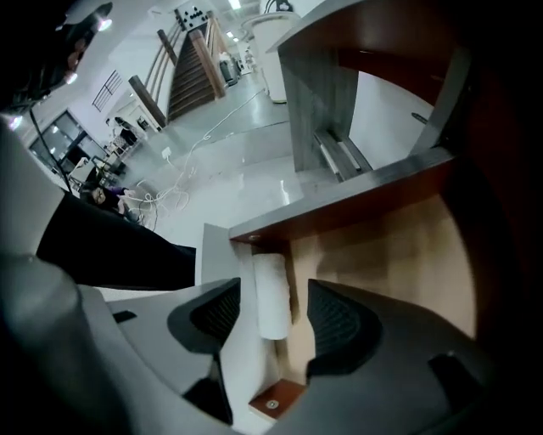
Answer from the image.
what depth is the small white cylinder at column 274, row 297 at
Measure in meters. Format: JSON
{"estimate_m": 0.122}

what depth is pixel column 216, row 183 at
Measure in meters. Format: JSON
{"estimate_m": 1.038}

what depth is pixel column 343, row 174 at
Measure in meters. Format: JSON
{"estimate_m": 0.491}

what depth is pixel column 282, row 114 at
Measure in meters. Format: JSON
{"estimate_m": 0.838}

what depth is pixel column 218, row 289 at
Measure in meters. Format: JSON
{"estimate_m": 0.072}

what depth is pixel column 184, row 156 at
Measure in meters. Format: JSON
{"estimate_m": 0.861}

